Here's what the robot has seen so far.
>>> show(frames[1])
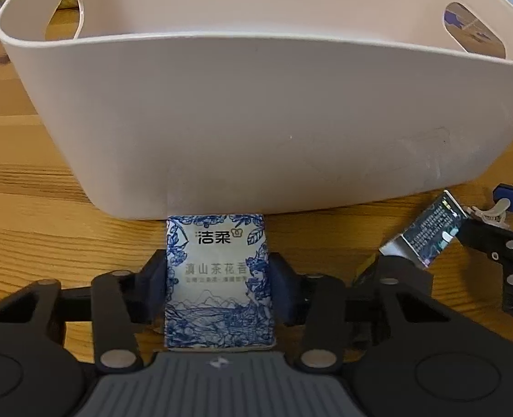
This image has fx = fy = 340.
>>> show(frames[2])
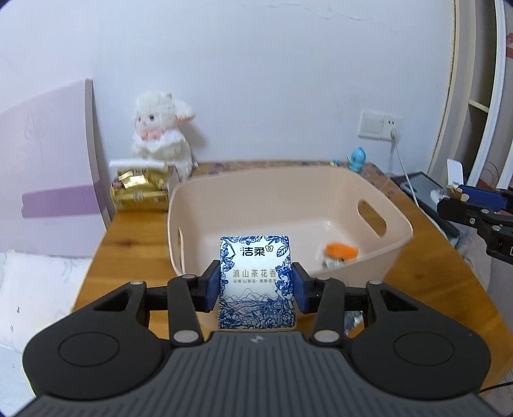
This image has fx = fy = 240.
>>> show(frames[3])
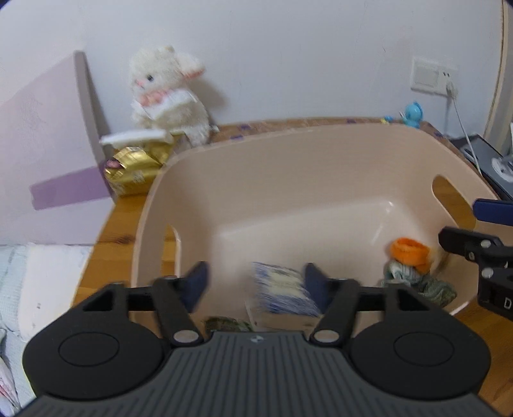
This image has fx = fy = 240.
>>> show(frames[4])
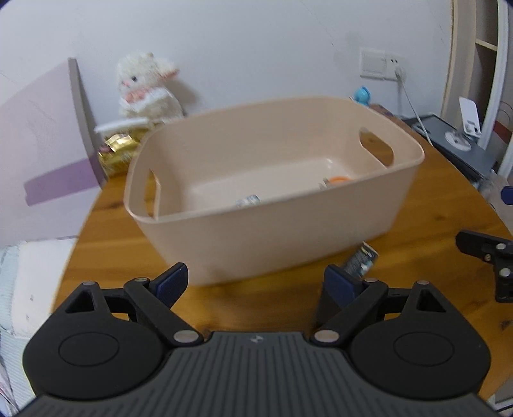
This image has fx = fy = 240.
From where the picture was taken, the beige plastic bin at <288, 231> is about 19.4 cm away.
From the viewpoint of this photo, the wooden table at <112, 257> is 28.9 cm away.
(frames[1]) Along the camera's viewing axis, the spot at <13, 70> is 23.7 cm out.
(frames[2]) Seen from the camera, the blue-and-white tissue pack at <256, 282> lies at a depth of 13.6 cm.
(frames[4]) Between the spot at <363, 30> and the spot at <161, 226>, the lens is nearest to the spot at <161, 226>.
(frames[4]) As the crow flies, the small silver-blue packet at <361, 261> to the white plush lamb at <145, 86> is 52.9 cm.
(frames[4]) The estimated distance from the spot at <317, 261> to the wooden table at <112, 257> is 27.4 cm.
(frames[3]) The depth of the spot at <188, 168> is 22.9 cm.
